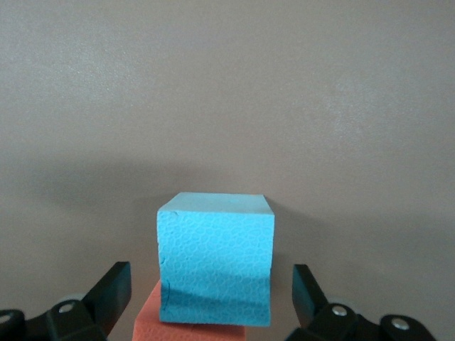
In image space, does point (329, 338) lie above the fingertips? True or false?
false
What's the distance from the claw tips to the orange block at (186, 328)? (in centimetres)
3.6 cm
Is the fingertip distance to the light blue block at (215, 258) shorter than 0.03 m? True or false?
false
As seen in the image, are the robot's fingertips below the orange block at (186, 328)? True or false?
false
